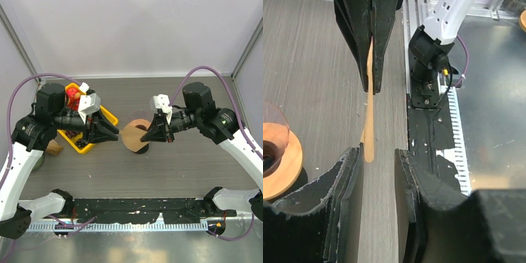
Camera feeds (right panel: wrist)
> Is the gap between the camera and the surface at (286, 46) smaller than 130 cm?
Yes.
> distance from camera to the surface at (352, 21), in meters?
0.179 m.
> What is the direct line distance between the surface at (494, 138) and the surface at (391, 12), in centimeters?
50.5 cm.
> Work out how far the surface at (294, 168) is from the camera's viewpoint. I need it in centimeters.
37.4 cm.
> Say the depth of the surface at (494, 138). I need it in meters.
0.615 m.
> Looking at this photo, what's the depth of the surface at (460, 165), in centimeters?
57.2 cm.
